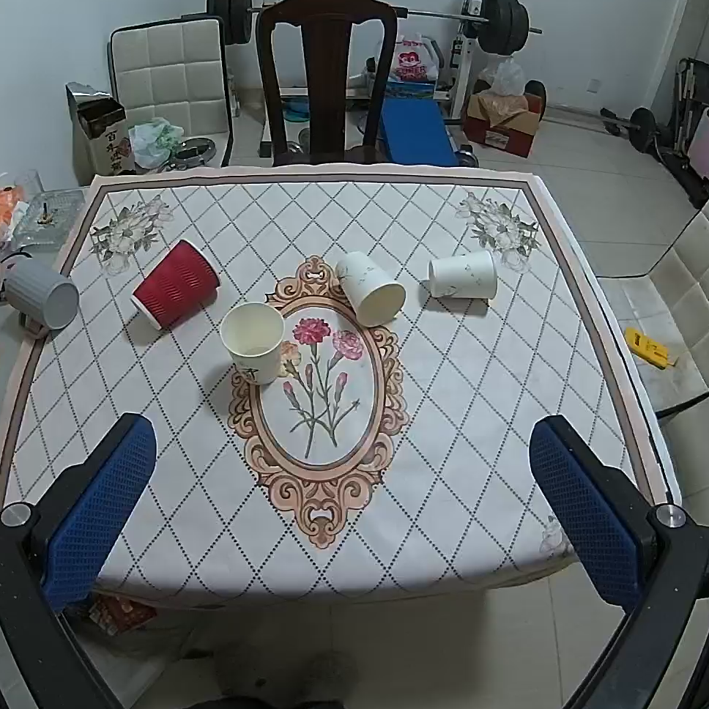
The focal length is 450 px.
### In this picture, how far from the camera is the white cup at column 371, row 288, in cm?
57.6 centimeters.

### What's the camera depth reading for the patterned tablecloth at column 492, row 451, in cm?
50.6 centimeters.

### Locate the grey ribbed mug with one point.
column 43, row 294

